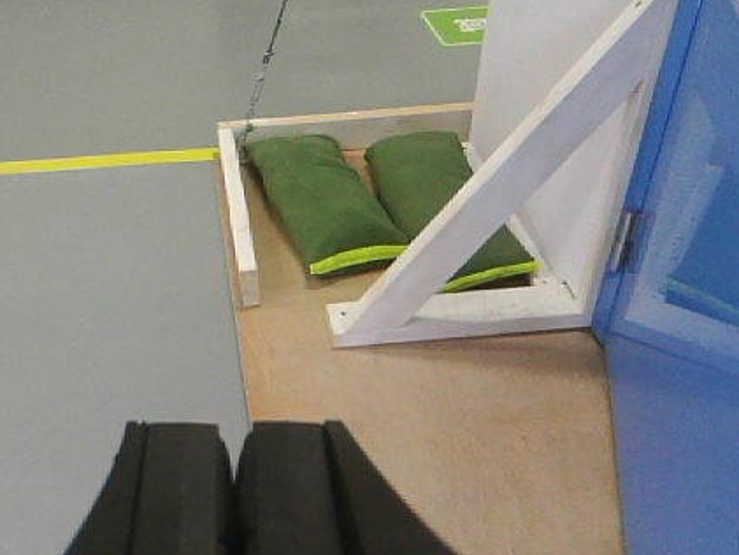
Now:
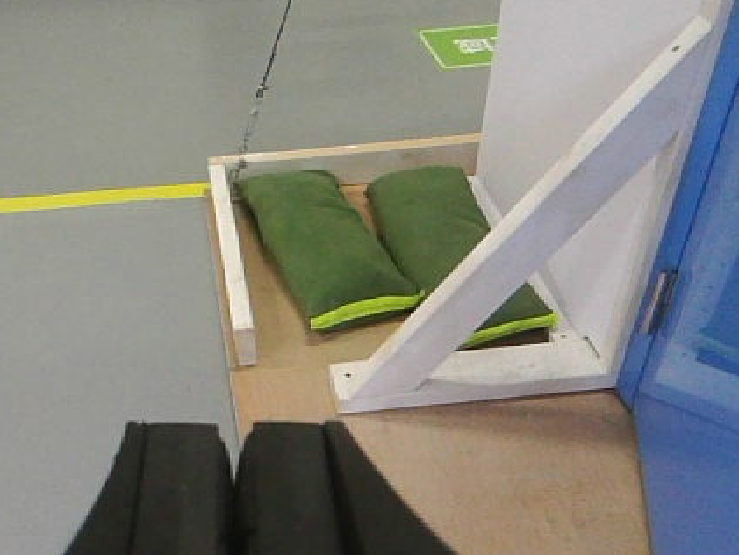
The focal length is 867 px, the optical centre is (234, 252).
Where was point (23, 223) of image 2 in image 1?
[43, 182]
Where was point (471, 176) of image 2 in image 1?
[465, 142]
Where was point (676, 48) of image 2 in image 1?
[639, 3]
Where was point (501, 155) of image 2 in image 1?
[488, 113]
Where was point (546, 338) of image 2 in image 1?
[528, 282]
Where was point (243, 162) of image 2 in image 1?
[250, 126]
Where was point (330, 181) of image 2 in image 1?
[332, 144]
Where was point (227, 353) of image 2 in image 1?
[232, 296]
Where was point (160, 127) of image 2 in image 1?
[172, 98]
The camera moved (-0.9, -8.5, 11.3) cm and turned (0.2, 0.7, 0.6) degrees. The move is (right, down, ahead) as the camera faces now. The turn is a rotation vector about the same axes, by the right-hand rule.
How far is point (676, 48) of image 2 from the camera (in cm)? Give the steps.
Same point in image 1: (639, 3)
Lens distortion: small
Without the rotation = (639, 3) rotated by (-0.2, -0.7, -0.6) degrees = (623, 4)
Parallax in x = 623 − 676 = -53 px
Pixels from centre = 623 − 234 = 389 px
Depth = (focal length × move right − pixels from centre × move ahead) / parallax = (867 × (-0.9) − 389 × 11.3) / (-53) = (-780.3 − 4395.7) / (-53) = -5176 / (-53) = 97.7 cm
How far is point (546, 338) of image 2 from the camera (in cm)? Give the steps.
Same point in image 1: (528, 282)
Lens distortion: small
Without the rotation = (528, 282) rotated by (-0.2, -0.7, -0.6) degrees = (517, 282)
Parallax in y = 282 − 338 = -56 px
Pixels from centre = 282 − 252 = 30 px
Depth = (focal length × move down − pixels from centre × move ahead) / parallax = (867 × (-8.5) − 30 × 11.3) / (-56) = (-7369.5 − 339) / (-56) = -7708.5 / (-56) = 137.7 cm
